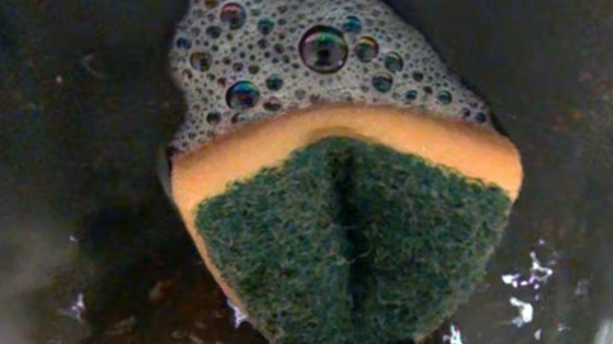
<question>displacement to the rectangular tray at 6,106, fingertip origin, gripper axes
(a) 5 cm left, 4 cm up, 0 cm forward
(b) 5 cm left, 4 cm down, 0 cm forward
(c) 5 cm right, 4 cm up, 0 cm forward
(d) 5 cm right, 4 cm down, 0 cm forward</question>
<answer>(a)</answer>
